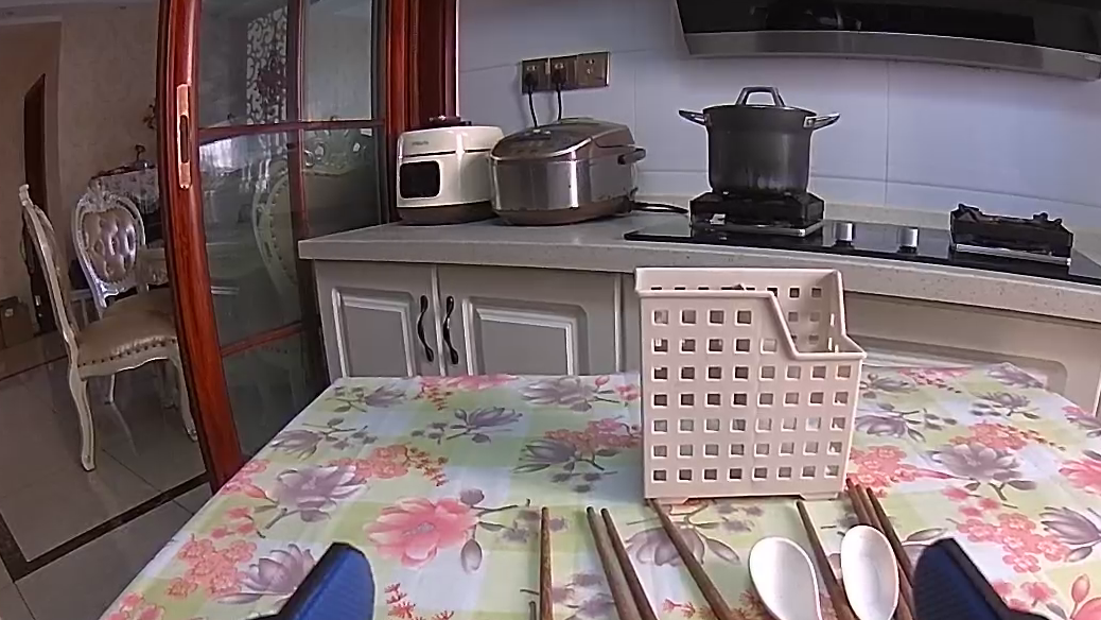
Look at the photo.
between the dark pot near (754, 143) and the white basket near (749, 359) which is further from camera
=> the dark pot
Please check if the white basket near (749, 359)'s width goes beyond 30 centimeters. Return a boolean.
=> false
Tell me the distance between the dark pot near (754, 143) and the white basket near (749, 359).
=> 0.79 meters
